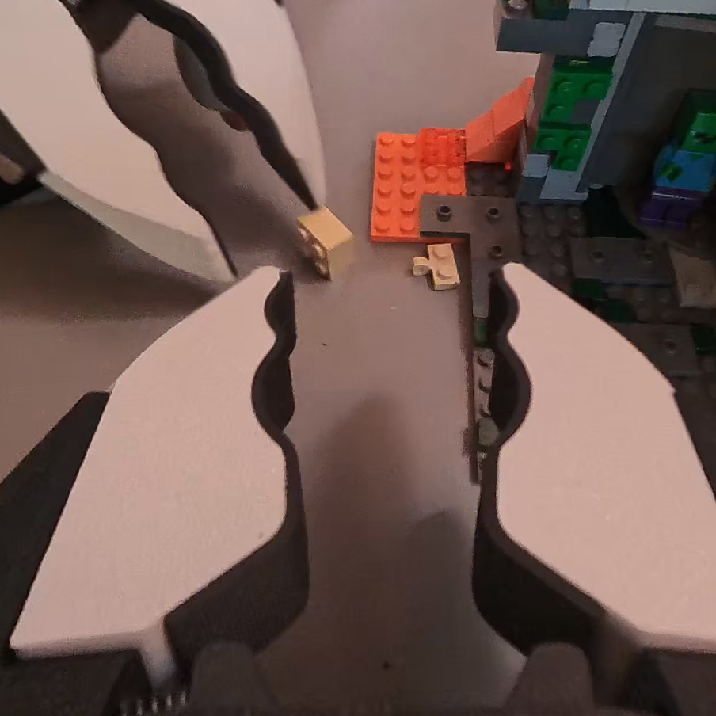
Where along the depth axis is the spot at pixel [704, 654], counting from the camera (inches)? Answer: Approximately 2.4 in.
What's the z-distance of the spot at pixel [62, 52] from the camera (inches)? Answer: Approximately 5.8 in.
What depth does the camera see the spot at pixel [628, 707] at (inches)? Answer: Approximately 2.6 in.
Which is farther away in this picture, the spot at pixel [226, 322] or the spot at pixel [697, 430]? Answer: The spot at pixel [226, 322].
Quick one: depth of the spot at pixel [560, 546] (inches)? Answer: Approximately 2.8 in.
